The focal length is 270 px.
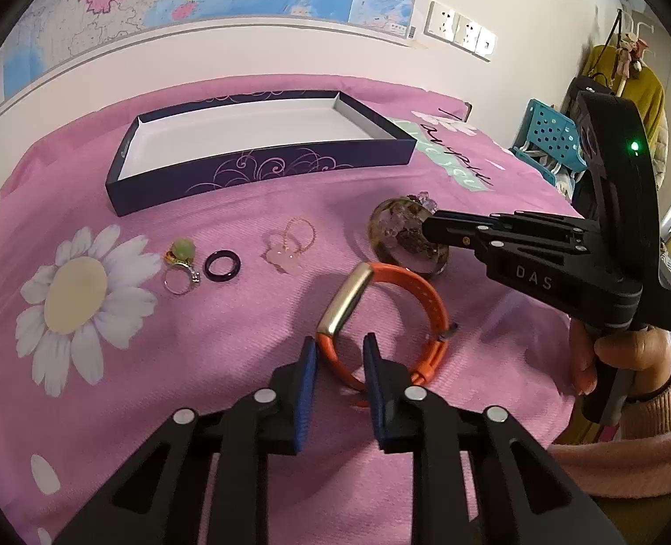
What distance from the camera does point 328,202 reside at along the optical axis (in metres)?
0.208

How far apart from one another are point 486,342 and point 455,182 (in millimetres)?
201

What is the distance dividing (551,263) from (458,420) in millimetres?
79

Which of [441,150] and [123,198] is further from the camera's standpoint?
[441,150]

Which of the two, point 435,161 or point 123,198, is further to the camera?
point 435,161

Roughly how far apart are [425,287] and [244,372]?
100mm

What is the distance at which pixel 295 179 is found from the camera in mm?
224

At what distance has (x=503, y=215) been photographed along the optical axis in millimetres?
163

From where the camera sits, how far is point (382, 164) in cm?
26.4

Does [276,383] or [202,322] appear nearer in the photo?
[276,383]

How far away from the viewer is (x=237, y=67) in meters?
0.324

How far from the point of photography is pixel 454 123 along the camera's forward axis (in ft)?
1.547

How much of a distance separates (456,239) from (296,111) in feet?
0.985

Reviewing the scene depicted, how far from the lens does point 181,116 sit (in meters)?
0.268

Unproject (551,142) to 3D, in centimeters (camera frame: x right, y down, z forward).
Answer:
(75.9, -45.8, 64.2)

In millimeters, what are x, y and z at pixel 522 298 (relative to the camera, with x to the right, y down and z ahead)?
(145, 20, 174)

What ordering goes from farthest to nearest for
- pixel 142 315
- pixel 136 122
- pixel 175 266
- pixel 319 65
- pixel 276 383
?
pixel 319 65 > pixel 136 122 > pixel 175 266 > pixel 142 315 > pixel 276 383

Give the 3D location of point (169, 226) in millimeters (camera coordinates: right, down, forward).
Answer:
(-119, -33, 167)

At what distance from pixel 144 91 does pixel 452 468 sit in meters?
0.513

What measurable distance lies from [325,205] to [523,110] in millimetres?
976

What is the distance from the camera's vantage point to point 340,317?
11.9 cm

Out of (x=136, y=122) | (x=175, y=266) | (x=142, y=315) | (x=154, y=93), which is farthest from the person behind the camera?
(x=154, y=93)

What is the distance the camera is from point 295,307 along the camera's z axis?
0.473 ft
